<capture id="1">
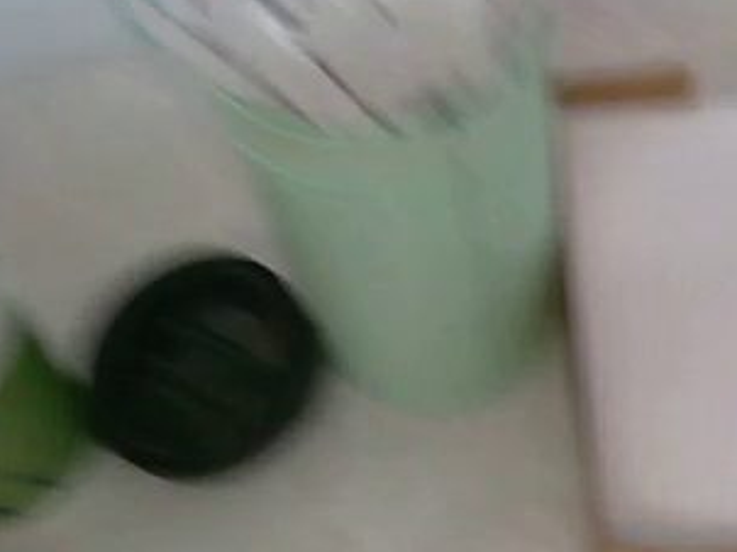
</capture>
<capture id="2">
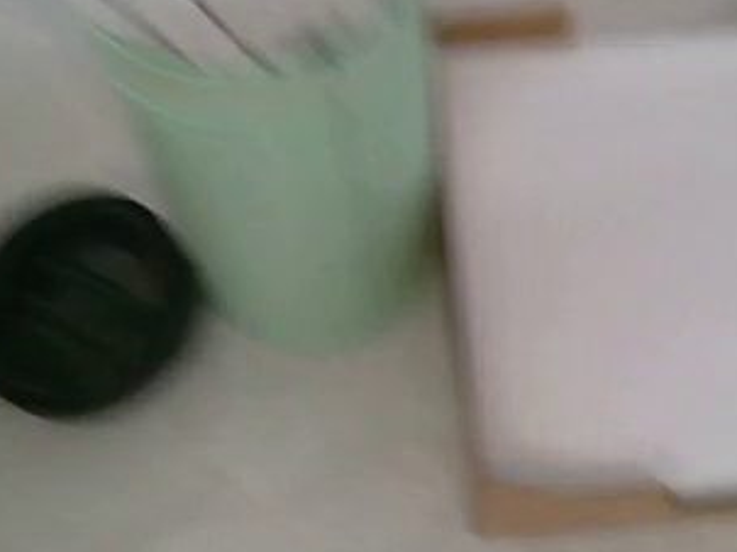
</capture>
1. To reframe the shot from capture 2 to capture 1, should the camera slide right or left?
Left.
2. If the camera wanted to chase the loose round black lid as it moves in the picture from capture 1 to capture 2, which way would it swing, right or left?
Left.
